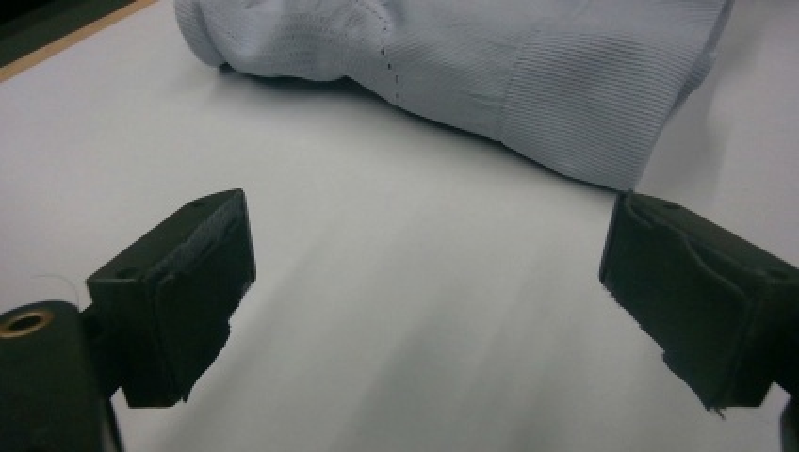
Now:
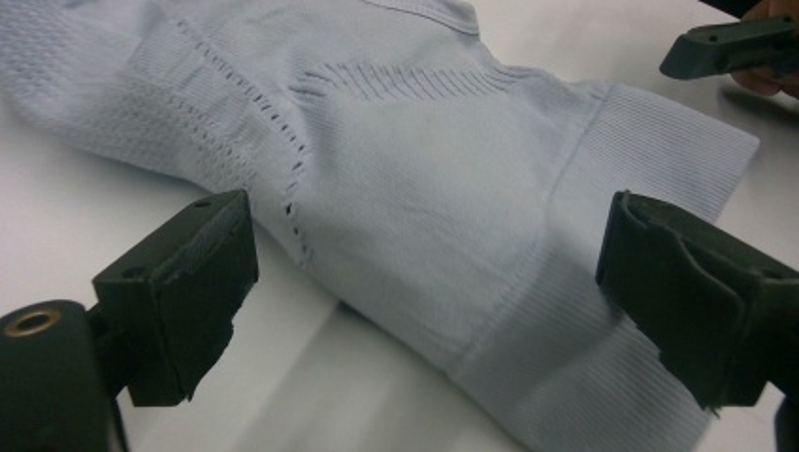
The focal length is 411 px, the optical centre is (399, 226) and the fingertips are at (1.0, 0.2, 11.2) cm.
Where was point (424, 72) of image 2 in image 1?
out of view
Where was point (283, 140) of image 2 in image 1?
[374, 18]
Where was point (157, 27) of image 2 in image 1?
out of view
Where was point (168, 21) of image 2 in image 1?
out of view
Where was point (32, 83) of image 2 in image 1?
[235, 39]
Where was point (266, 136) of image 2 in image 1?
[365, 18]
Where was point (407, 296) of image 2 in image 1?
[459, 75]
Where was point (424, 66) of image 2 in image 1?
out of view
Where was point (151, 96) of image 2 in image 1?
[300, 21]
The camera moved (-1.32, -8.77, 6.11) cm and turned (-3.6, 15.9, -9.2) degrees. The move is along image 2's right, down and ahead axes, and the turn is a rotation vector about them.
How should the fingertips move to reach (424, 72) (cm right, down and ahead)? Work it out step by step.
Match in image 1: out of view, so can't triangulate
Depth ~ 15.8 cm
Right of the camera = (x - centre x) * depth / focal length = (424 - 399) * 15.8 / 411 = 1.0 cm
Down from the camera = (y - centre y) * depth / focal length = (72 - 226) * 15.8 / 411 = -5.9 cm
Offset = (right, down, depth) - fingertips = (1.0, -5.9, 15.8) - (1.0, 0.2, 11.2) = (0.0, -6.1, 4.6) cm
Between the fingers? no
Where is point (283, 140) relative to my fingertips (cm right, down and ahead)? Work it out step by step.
Match in image 1: (374, 18)
Lens distortion: small
Corrected for the turn = (374, 18) rotated by (3.6, -15.9, 9.2) degrees = (292, -37)
Parallax in y = -37 - 140 = -177 px
Pixels from centre = -37 - 226 = -263 px
Depth = (focal length * move down - pixels from centre * move ahead) / parallax = (411 * (-8.77) - (-263) * 6.11) / (-177) = (-3604.47 - (-1606.93)) / (-177) = -1997.54 / (-177) = 11.3 cm
Right of the camera = (x - centre x) * depth / focal length = (283 - 399) * 11.3 / 411 = -3.2 cm
Down from the camera = (y - centre y) * depth / focal length = (140 - 226) * 11.3 / 411 = -2.4 cm
Offset = (right, down, depth) - fingertips = (-3.2, -2.4, 11.3) - (1.0, 0.2, 11.2) = (-4.2, -2.6, 0.1) cm
Between the fingers? no
